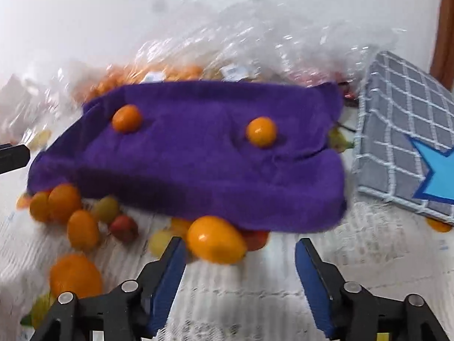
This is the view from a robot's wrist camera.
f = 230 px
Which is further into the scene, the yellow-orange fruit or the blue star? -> The blue star.
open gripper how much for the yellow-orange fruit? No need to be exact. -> ~4 cm.
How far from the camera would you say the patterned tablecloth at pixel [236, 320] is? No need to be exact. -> ~13 cm.
